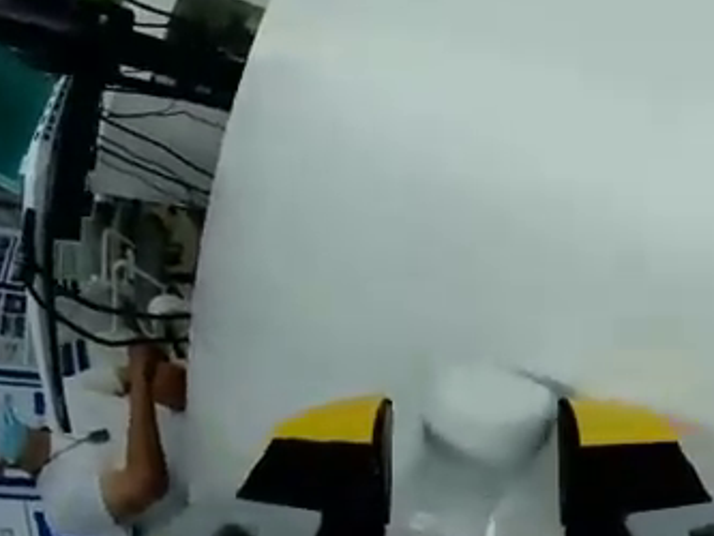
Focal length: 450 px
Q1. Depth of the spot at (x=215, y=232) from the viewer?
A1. 33.8 cm.

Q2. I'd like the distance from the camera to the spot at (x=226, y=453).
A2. 32.7 cm.

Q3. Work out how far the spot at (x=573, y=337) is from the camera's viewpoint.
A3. 11.9 cm.

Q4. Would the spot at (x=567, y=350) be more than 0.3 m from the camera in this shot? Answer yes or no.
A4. No.

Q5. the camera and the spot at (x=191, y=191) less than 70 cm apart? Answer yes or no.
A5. No.

